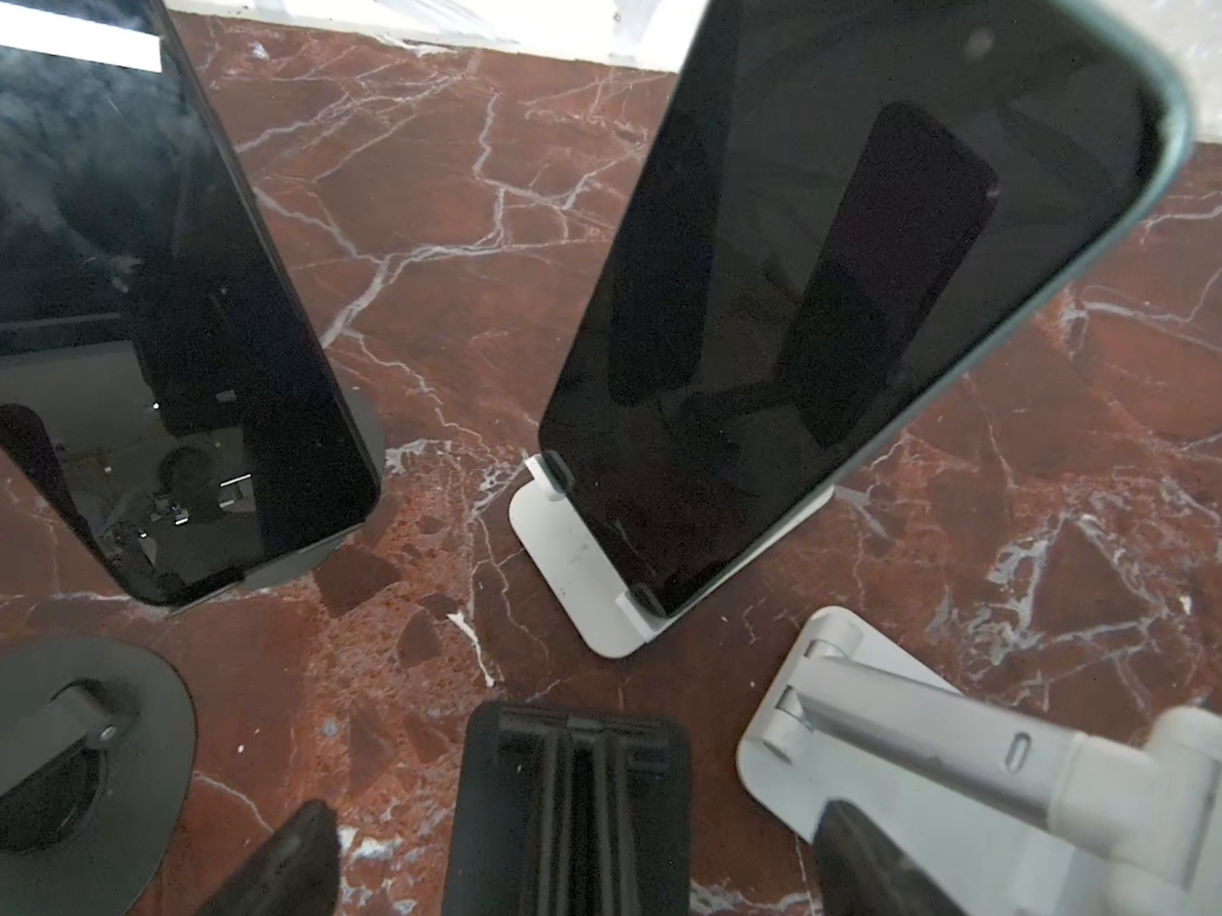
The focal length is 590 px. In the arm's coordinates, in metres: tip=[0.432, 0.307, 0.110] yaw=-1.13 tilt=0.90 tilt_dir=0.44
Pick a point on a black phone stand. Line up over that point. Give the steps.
Black phone stand: at (566, 910)
Going straight down, the gripper lands at: (574, 808)
Error right in the image ≈ -0.001 m
Error up in the image ≈ -0.006 m
Image right, in the arm's axes = (cos(yaw), sin(yaw)) = (cos(-1.13), sin(-1.13)) = (0.427, -0.904)
Image up, in the arm's axes = (-sin(yaw), cos(yaw)) = (0.904, 0.427)
Move = error right * image right + error up * image up = -0.001 * (0.427, -0.904) + (-0.006) * (0.904, 0.427) = (-0.006, -0.002) m
Goal = tip + move = (0.432, 0.307) + (-0.006, -0.002) = (0.426, 0.305) m
Length of the move = sqrt((-0.006)^2 + (-0.002)^2) = 0.006 m
Lined up before moving (within 0.02 m)? 0.006 < 0.02, so yes
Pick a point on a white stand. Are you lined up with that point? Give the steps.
White stand: at (612, 623)
Going straight down, the gripper lands at: (574, 808)
Error right in the image ≈ 0.012 m
Error up in the image ≈ 0.052 m
Image right, in the arm's axes = (cos(yaw), sin(yaw)) = (cos(-1.13), sin(-1.13)) = (0.427, -0.904)
Image up, in the arm's axes = (-sin(yaw), cos(yaw)) = (0.904, 0.427)
Move = error right * image right + error up * image up = 0.012 * (0.427, -0.904) + 0.052 * (0.904, 0.427) = (0.052, 0.011) m
Goal = tip + move = (0.432, 0.307) + (0.052, 0.011) = (0.484, 0.318) m
Length of the move = sqrt(0.052^2 + 0.011^2) = 0.053 m
Lined up (within 0.02 m)? 0.053 >= 0.02, so no
